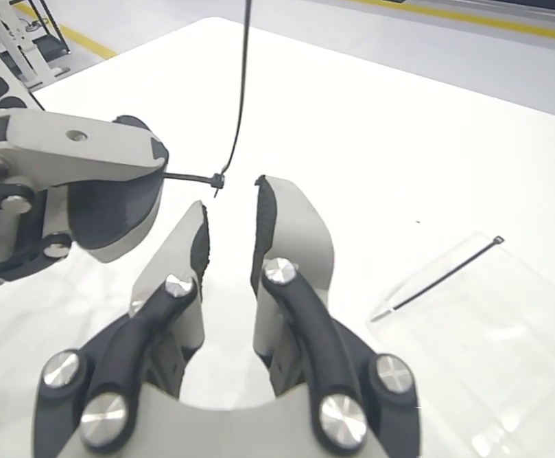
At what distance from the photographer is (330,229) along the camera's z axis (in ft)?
0.931

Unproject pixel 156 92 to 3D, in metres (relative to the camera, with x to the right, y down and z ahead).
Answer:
(-0.183, -0.206, 0.422)

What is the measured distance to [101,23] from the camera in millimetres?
2081

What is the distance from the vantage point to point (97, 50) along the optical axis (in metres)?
1.870

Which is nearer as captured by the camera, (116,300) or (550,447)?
(550,447)

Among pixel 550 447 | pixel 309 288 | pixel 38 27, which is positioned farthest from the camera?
pixel 38 27

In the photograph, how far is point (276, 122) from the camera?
371 mm

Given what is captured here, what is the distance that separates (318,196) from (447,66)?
1.575 metres

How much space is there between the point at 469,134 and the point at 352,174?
0.140m

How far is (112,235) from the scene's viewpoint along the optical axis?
10.7cm

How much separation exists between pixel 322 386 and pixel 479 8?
236.1 cm

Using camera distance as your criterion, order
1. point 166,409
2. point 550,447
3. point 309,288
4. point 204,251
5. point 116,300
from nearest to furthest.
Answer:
point 166,409
point 309,288
point 204,251
point 550,447
point 116,300

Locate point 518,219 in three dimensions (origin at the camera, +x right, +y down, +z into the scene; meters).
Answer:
(0.202, -0.011, 0.280)

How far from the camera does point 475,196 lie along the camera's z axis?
0.297m

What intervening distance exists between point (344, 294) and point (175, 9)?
8.762ft

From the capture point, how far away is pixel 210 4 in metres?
2.090

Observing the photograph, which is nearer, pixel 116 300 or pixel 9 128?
pixel 9 128

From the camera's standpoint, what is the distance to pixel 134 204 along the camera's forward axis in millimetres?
108

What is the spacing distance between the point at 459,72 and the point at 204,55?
4.689 feet

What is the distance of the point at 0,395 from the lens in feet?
0.699

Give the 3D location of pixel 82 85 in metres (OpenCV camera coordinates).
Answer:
(-0.316, -0.232, 0.443)

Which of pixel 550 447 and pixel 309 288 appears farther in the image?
pixel 550 447

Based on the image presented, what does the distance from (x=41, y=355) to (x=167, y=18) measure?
2534 millimetres
